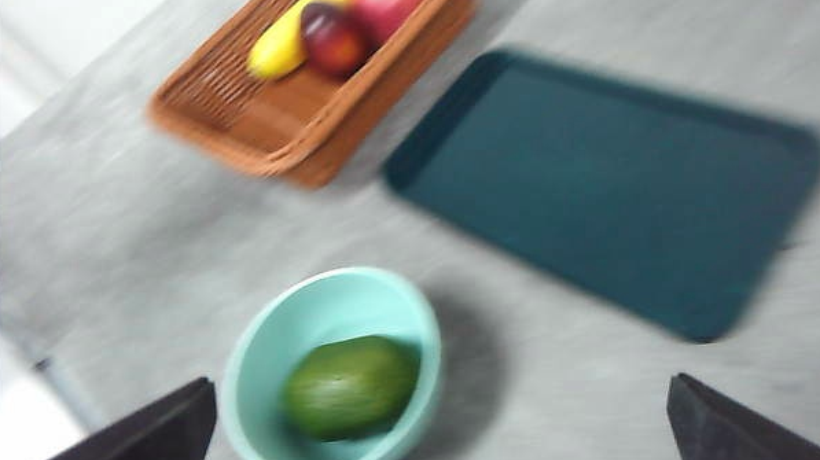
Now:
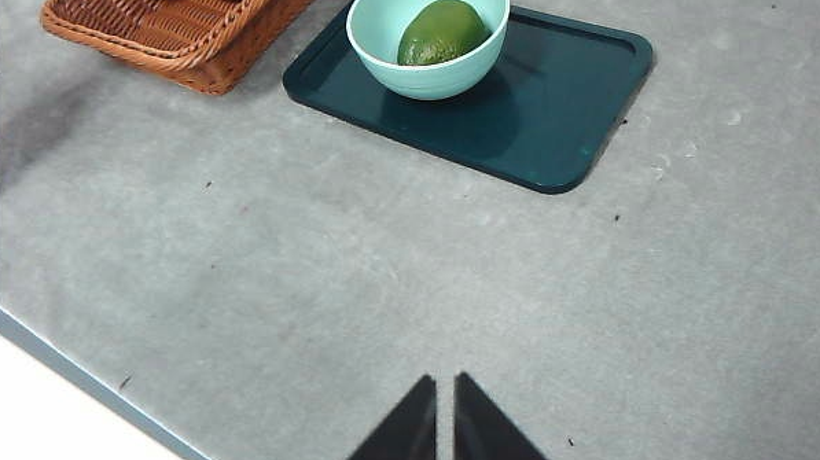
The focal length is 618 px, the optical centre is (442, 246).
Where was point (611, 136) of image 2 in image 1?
[777, 267]
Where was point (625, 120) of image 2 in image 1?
[796, 242]
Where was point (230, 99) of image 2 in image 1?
[327, 192]
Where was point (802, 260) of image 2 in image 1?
out of view
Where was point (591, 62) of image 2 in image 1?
[749, 160]
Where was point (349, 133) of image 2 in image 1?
[449, 242]
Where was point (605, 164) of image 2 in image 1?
[767, 305]
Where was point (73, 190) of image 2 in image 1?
[170, 293]
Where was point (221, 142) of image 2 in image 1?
[315, 245]
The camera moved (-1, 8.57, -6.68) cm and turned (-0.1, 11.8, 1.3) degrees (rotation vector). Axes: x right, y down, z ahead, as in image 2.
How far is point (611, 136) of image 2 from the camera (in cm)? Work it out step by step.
In image 1: (777, 267)
Lens distortion: small
Without the rotation = (777, 267) rotated by (0.1, -11.8, -1.3) degrees = (627, 259)
Parallax in y = 259 − 136 = 123 px
Pixels from centre = 259 − 246 = 13 px
Depth = (focal length × move down − pixels from centre × move ahead) ÷ parallax = (618 × 8.57 − 13 × (-6.68)) ÷ 123 = (5296.26 − (-86.84)) ÷ 123 = 5383.1 ÷ 123 = 43.8 cm
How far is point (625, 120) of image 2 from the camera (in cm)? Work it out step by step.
In image 1: (796, 242)
Lens distortion: small
Without the rotation = (796, 242) rotated by (0.1, -11.8, -1.3) degrees = (643, 235)
Parallax in y = 235 − 120 = 115 px
Pixels from centre = 235 − 246 = -11 px
Depth = (focal length × move down − pixels from centre × move ahead) ÷ parallax = (618 × 8.57 − (-11) × (-6.68)) ÷ 115 = (5296.26 − 73.48) ÷ 115 = 5222.78 ÷ 115 = 45.4 cm
